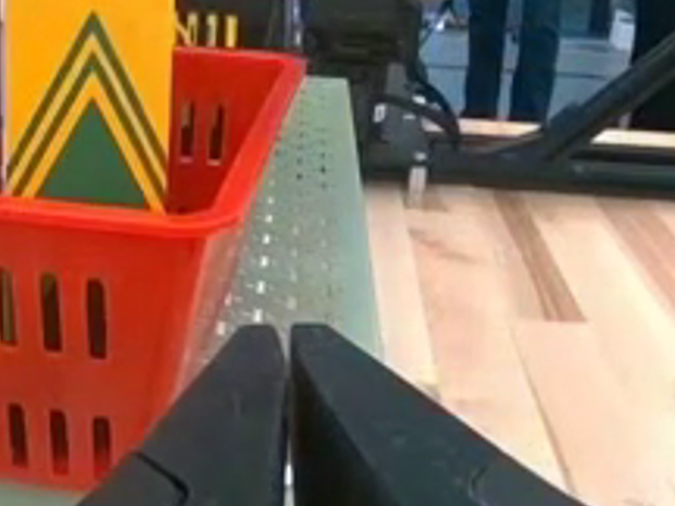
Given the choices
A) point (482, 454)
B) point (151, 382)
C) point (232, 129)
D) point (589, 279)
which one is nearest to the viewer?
point (482, 454)

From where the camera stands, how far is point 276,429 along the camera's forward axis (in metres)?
0.080

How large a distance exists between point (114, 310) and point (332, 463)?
7.4cm

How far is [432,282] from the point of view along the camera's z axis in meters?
0.614

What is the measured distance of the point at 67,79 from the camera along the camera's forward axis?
5.96 inches

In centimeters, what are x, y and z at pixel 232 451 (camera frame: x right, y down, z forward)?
(-0.8, 1.5, 7.5)

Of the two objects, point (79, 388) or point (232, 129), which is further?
point (232, 129)

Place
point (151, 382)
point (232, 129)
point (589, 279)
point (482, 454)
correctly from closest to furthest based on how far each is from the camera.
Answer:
point (482, 454) → point (151, 382) → point (232, 129) → point (589, 279)

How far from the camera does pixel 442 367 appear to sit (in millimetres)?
517

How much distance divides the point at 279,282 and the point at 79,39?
122 mm

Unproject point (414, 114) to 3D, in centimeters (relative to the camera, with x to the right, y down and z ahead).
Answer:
(5.5, -10.7, 78.2)

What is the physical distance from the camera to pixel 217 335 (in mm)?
227

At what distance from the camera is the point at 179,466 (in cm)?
7.2

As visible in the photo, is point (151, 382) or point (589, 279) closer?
point (151, 382)

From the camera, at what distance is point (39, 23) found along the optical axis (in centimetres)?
14.8

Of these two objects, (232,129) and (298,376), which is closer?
(298,376)

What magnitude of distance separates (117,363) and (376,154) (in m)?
0.617

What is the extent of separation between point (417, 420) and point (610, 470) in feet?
1.285

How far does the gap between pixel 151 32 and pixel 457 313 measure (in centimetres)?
44.0

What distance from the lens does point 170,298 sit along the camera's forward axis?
149mm

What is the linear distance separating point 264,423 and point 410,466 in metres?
0.013

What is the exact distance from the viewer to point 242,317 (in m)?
0.239

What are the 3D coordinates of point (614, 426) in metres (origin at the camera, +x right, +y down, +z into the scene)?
(0.123, 0.078, 0.485)
